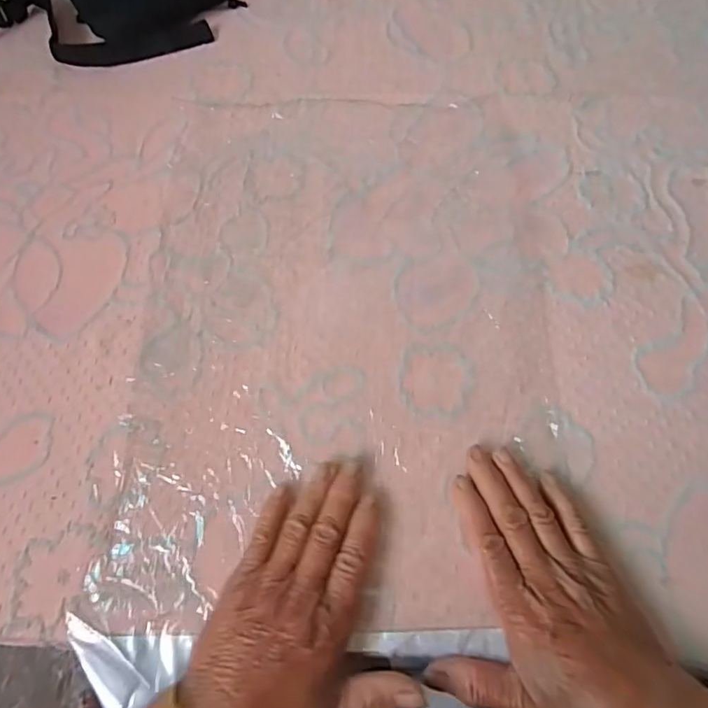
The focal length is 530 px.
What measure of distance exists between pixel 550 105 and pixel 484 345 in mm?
278

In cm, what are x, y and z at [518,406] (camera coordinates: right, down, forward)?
(11.6, 3.6, 38.3)

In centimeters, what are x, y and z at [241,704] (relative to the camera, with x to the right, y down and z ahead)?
(-5.7, 17.4, 28.3)

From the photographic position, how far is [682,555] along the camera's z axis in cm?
34.4

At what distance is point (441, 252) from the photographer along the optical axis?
43.6 centimetres

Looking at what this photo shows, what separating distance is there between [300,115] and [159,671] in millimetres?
450

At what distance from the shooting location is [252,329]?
404 mm

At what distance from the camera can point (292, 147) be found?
477mm

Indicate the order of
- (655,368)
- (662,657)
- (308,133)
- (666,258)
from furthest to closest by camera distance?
(308,133) → (666,258) → (655,368) → (662,657)

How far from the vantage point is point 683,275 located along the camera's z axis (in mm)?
424

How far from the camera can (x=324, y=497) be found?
345mm

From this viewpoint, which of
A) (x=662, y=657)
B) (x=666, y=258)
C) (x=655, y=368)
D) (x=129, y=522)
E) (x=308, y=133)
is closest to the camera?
(x=662, y=657)

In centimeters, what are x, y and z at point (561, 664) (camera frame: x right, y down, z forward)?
(10.7, 16.0, 29.4)

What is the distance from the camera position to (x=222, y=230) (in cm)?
44.0

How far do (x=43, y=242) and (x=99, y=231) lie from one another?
0.05 metres

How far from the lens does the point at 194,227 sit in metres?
0.44

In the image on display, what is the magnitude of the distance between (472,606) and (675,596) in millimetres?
120

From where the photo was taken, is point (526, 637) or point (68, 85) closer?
point (526, 637)

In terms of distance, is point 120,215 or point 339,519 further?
point 120,215

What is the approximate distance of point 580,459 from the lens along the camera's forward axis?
0.36m

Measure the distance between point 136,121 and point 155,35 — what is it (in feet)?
0.40

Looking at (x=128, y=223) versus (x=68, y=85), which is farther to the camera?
(x=68, y=85)

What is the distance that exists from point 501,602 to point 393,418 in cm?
12.7
